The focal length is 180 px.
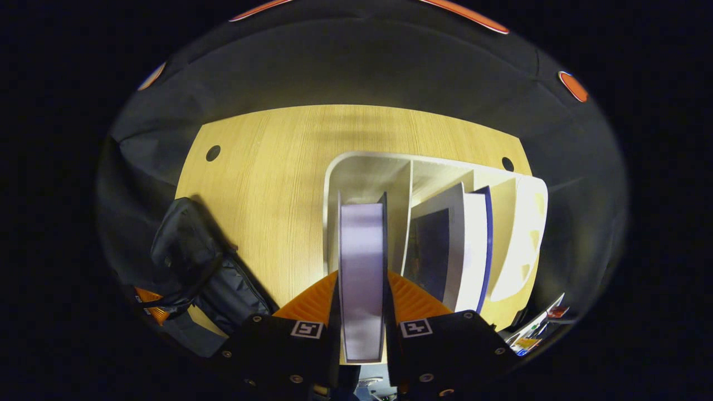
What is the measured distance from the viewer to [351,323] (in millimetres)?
109

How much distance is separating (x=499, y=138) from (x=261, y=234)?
723mm

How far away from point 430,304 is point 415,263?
4.41 inches

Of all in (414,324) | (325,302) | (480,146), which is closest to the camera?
(414,324)

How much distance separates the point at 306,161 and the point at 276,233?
0.185m

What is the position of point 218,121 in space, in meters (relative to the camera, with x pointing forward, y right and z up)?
(0.382, -0.451, 0.309)

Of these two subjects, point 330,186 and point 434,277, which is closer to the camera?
point 434,277

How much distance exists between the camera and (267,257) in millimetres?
331

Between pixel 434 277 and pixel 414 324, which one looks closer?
pixel 414 324

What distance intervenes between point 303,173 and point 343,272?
0.294m

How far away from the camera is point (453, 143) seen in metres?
0.378

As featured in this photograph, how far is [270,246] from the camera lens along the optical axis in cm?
33.5

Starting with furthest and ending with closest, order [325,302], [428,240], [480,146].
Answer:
[480,146] → [428,240] → [325,302]

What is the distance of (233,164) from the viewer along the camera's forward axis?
0.366 metres

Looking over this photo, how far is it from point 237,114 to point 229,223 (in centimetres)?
35.8

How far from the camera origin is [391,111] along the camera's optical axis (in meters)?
0.389

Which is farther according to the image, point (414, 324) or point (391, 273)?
point (391, 273)

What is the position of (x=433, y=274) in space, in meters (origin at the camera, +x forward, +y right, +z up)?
(0.148, 0.072, -0.075)

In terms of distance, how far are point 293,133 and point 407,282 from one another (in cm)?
41.5

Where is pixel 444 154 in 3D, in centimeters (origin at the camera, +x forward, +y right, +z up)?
(37.2, 20.6, 13.5)

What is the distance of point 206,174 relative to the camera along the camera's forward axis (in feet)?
1.185

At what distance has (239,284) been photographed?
27.7 centimetres

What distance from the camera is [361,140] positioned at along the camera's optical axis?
375 mm
